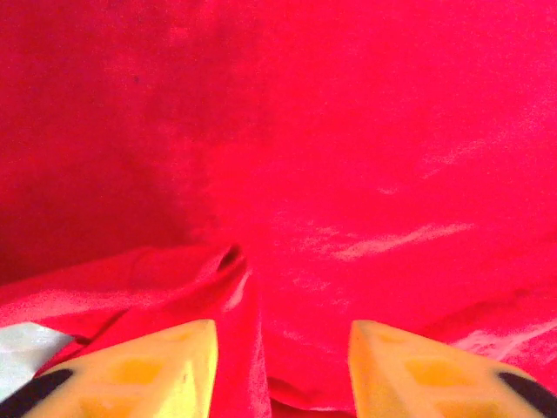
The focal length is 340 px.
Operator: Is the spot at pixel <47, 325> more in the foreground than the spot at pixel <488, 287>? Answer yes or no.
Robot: Yes.
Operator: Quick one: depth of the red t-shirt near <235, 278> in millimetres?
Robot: 153 millimeters.
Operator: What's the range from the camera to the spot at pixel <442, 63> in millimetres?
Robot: 162 millimeters.
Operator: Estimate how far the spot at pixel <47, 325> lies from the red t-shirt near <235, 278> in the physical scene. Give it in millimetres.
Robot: 82 millimeters.
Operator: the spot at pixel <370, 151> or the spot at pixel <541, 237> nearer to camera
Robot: The spot at pixel <370, 151>.
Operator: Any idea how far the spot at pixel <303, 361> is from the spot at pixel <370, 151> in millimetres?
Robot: 117 millimeters.
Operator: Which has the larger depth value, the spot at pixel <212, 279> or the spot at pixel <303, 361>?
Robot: The spot at pixel <303, 361>.
